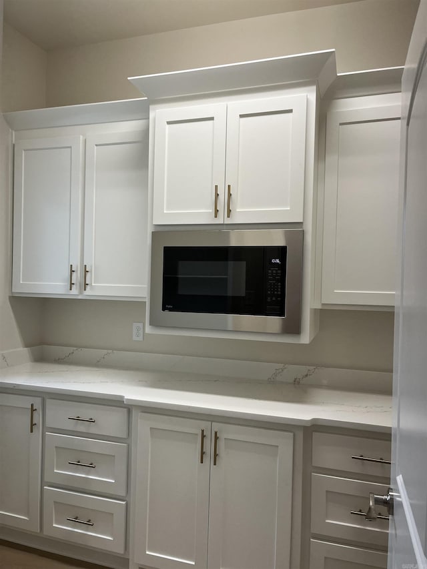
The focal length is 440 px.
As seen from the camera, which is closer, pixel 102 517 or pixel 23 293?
pixel 102 517

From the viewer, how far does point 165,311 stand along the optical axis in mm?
2127

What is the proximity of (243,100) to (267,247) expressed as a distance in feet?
2.26

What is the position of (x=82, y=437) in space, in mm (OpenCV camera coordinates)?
(-641, 750, 2141)

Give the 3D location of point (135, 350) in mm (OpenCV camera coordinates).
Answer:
(-476, 404, 2682)

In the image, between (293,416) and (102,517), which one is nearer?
(293,416)

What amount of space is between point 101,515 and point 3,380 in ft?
2.76

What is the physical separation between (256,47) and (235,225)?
1148 mm

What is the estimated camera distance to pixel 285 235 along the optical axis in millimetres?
1932

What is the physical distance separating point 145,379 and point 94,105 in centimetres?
149

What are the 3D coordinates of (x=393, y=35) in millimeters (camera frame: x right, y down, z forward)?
(911, -1256, 2211)

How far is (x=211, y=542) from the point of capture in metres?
1.87

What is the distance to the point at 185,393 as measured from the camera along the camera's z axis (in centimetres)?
209

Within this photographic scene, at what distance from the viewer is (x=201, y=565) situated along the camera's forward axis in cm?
189

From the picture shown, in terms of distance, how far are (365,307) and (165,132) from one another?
1.25m

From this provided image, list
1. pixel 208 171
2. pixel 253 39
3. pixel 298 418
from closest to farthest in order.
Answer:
1. pixel 298 418
2. pixel 208 171
3. pixel 253 39

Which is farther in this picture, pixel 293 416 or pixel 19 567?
pixel 19 567

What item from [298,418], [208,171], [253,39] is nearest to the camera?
[298,418]

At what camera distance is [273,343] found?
2.41 meters

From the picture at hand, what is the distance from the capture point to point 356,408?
1901 millimetres

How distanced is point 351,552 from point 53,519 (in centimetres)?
143

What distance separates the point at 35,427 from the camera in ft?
7.30

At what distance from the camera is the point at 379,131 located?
6.36 ft
